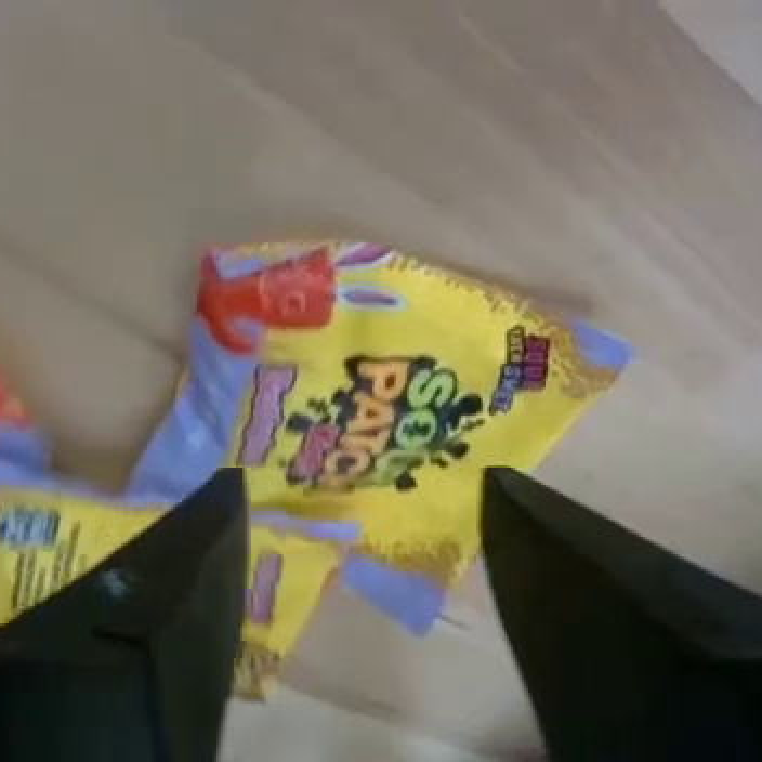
Straight-line range from the fingertips to the yellow candy packet at x=386, y=377: 3.2 centimeters.
